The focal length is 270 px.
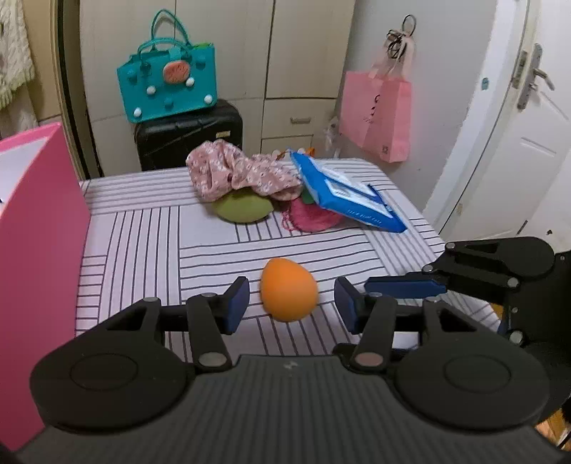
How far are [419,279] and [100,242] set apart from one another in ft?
0.896

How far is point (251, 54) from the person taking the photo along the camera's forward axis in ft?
2.791

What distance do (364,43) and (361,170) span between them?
84.9cm

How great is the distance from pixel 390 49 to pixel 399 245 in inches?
29.88

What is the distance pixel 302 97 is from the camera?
105.7 cm

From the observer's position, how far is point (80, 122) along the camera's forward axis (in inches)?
33.48

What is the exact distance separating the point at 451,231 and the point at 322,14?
38.00 inches

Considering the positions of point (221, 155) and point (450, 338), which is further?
point (221, 155)

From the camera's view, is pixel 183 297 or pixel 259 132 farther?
pixel 259 132

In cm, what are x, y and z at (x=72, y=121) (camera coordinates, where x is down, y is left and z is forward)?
(-29.5, 64.1, 55.4)

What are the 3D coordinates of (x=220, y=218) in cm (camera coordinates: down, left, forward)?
(-0.2, 6.7, 25.9)

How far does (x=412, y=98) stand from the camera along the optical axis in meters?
0.711

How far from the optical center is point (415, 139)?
2.410 feet

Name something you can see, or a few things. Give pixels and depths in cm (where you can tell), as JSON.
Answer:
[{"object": "blue packet", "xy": [350, 196], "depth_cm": 23.7}, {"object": "teal bag", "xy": [167, 85], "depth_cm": 66.2}, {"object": "orange egg-shaped soft ball", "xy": [288, 293], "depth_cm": 17.6}, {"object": "pink box", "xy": [39, 228]}, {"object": "black suitcase", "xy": [188, 131], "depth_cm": 74.5}, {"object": "pink bag", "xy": [375, 114], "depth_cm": 80.2}]

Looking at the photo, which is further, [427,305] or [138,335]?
[427,305]

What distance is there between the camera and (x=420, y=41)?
61.2 centimetres

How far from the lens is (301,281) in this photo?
180 mm

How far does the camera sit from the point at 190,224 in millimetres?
247
